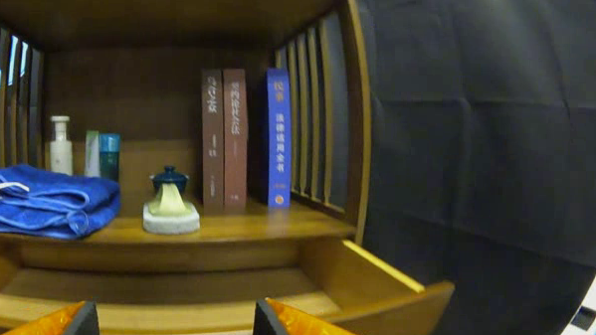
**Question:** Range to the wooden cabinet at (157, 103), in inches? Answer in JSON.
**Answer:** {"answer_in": 25.3}

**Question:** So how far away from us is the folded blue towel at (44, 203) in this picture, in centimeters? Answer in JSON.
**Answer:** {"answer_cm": 30.0}

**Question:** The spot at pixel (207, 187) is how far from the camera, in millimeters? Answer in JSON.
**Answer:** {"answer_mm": 546}

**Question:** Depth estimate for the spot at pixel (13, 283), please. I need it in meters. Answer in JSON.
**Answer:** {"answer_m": 0.317}

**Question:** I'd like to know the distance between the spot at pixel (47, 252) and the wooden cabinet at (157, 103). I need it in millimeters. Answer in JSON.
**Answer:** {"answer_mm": 423}

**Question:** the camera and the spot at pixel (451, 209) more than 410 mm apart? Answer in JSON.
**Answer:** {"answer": true}

